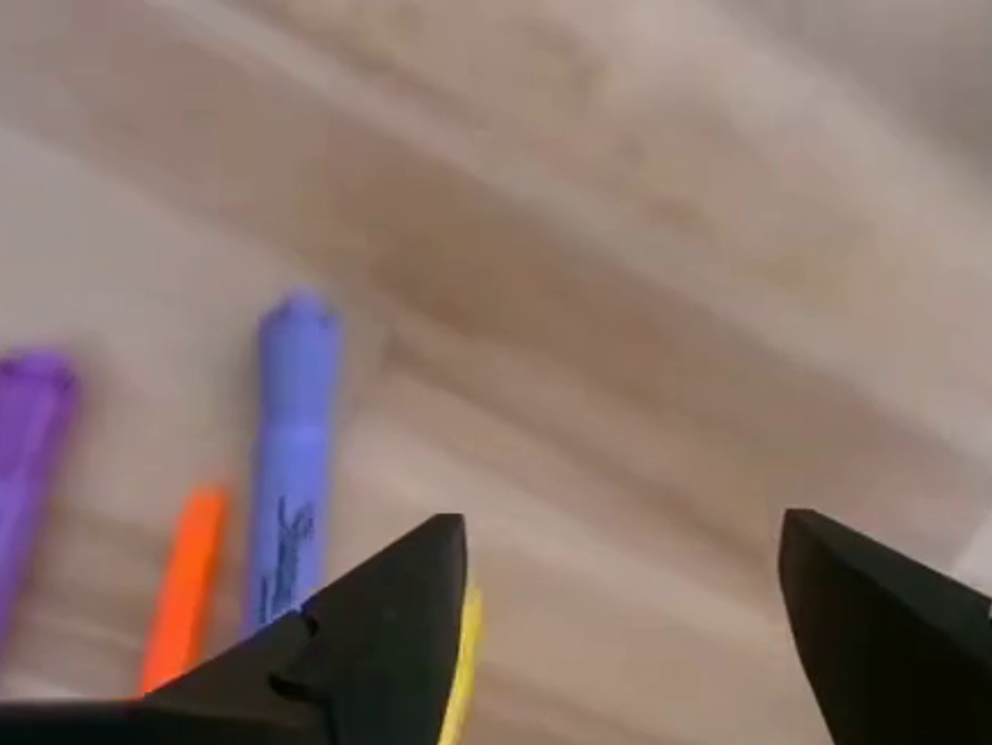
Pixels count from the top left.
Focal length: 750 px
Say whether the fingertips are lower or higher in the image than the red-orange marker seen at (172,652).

higher

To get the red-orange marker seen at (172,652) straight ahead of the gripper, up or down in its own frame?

down

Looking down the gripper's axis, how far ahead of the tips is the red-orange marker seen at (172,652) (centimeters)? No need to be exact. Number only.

6

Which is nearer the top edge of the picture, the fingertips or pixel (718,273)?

pixel (718,273)

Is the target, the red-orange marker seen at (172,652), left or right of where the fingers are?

left

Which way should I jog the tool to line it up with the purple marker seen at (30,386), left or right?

left

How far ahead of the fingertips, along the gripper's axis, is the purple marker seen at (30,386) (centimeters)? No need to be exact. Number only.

6

